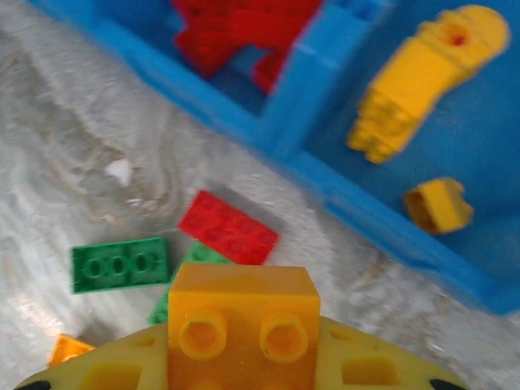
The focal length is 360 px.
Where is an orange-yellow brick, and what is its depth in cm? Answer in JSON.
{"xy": [243, 326], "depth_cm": 7.3}
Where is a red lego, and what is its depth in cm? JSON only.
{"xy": [213, 221], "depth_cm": 24.6}
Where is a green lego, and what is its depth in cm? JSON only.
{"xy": [135, 262], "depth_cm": 24.3}
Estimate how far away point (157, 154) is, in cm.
27.5
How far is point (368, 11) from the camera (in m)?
0.162
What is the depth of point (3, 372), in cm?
25.8
